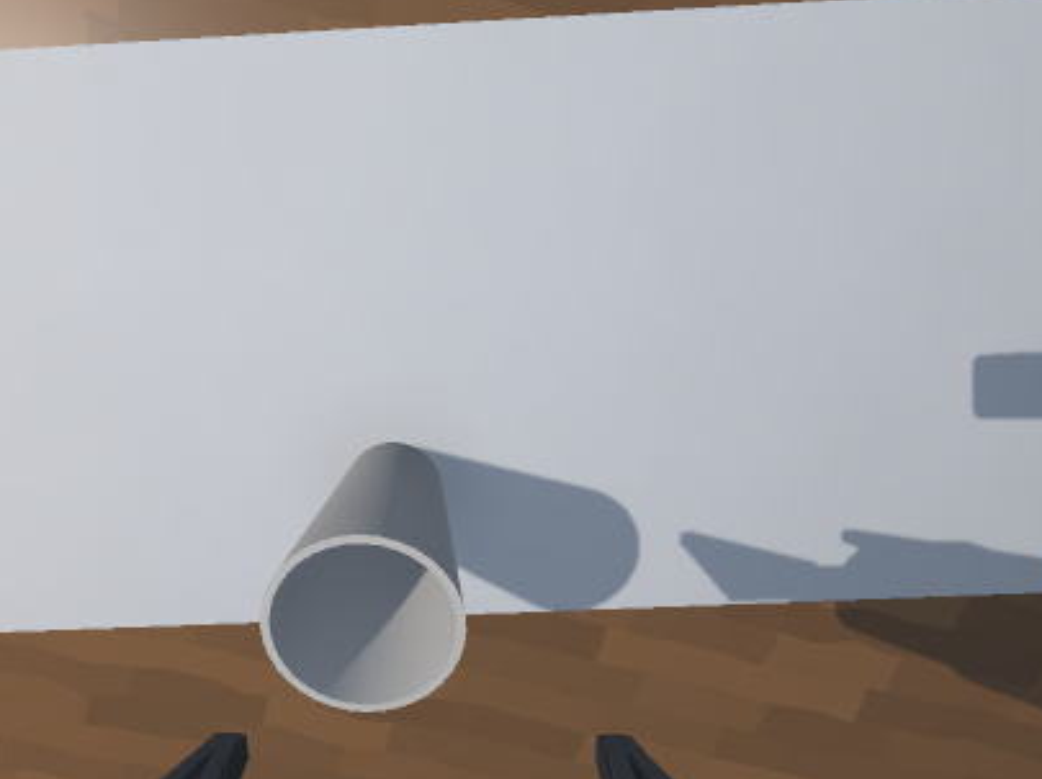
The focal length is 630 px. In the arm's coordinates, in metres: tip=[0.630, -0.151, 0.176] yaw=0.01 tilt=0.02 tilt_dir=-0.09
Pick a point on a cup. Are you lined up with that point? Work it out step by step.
Cup: at (371, 597)
Spot straight below the gripper: (440, 421)
Gap right in the picture ≈ -0.029 m
Gap up in the picture ≈ -0.059 m
Picture right, in the arm's axes = (cos(yaw), sin(yaw)) = (cos(0.01), sin(0.01)) = (1.000, 0.010)
Picture up, in the arm's axes = (-sin(yaw), cos(yaw)) = (-0.010, 1.000)
Move = gap right × picture right + gap up × picture up = -0.029 × (1.000, 0.010) + (-0.059) × (-0.010, 1.000) = (-0.028, -0.059) m
New position = tip + move = (0.630, -0.151) + (-0.028, -0.059) = (0.602, -0.210) m
Length of the move = √((-0.028)² + (-0.059)²) = 0.065 m
Lined up (within 0.02 m)? 0.065 ≥ 0.02, so no
